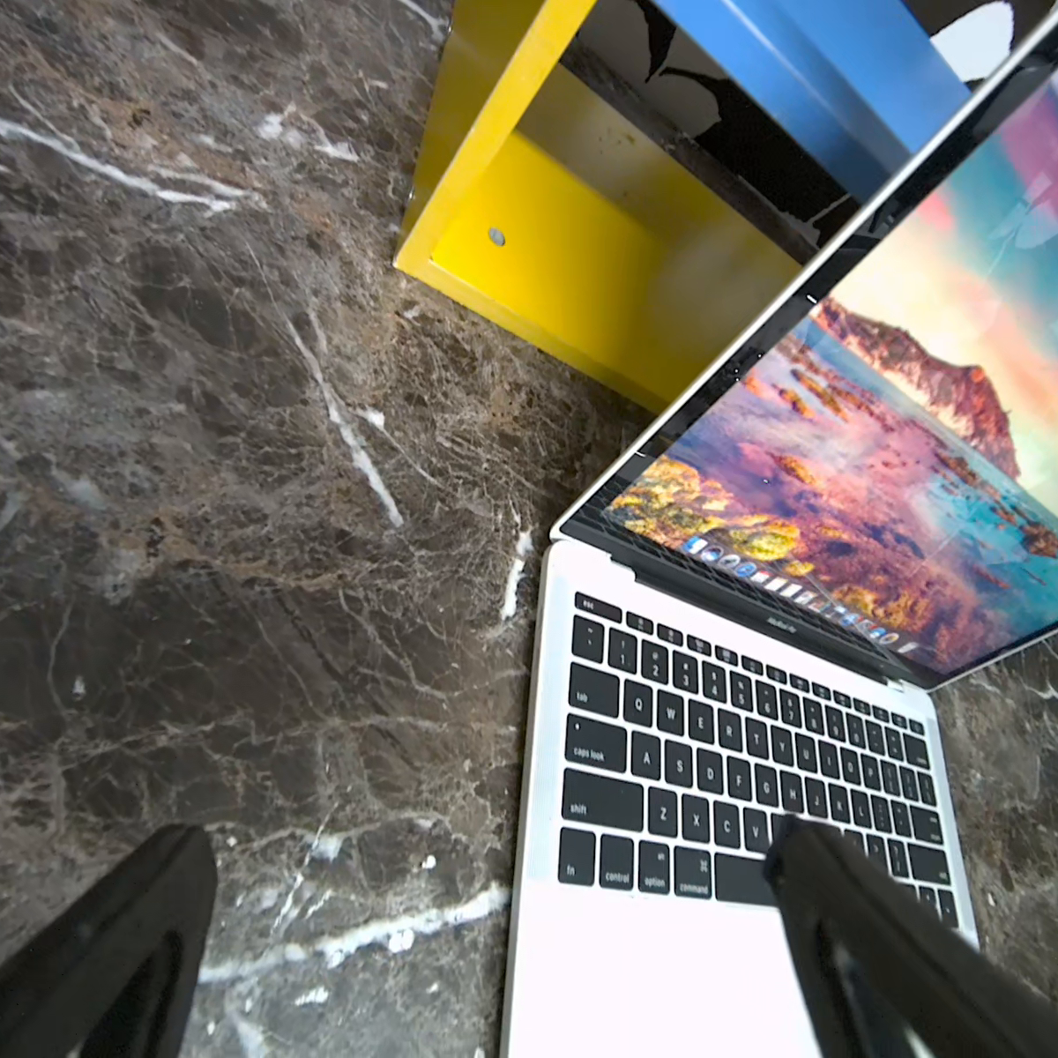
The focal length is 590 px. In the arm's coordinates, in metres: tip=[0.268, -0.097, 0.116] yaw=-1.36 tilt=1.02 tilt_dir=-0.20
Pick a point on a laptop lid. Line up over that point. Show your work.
Laptop lid: pixel (1027, 402)
Where the gripper would land: (302, 827)
Offset right in the picture ≈ 0.207 m
Offset up in the picture ≈ 0.131 m
Picture right, in the arm's axes = (cos(yaw), sin(yaw)) = (cos(-1.36), sin(-1.36)) = (0.209, -0.978)
Picture up, in the arm's axes = (-sin(yaw), cos(yaw)) = (0.978, 0.209)
Move = offset right × picture right + offset up × picture up = 0.207 × (0.209, -0.978) + 0.131 × (0.978, 0.209) = (0.171, -0.175) m
Goal = tip + move = (0.268, -0.097) + (0.171, -0.175) = (0.439, -0.272) m
Length of the move = √(0.171² + (-0.175)²) = 0.245 m
Already lined up (within 0.02 m)? 0.245 ≥ 0.02, so no
